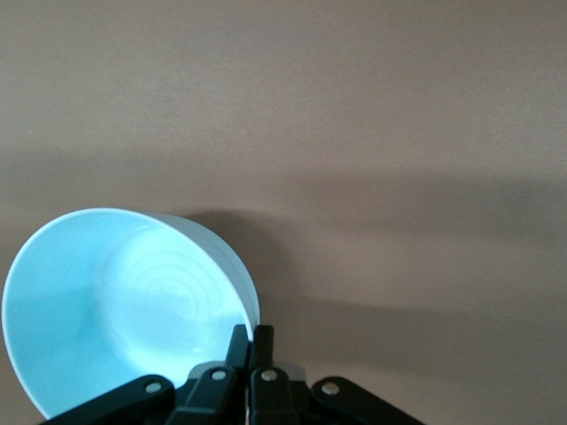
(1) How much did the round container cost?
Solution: The photo can't tell.
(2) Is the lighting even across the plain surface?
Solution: No, the surface is brighter toward the top and crossed by soft, dark shadows lower down.
(3) The blue bowl at (x=122, y=308) is how far from the camera?
Solution: ~19.6 cm
(4) If you measured straight from the spot at (x=445, y=252) to the spot at (x=100, y=119) with a ruler, what would you get?
Solution: ~19.8 cm
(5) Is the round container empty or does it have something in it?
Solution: It looks empty, with its bare inside and bottom visible.
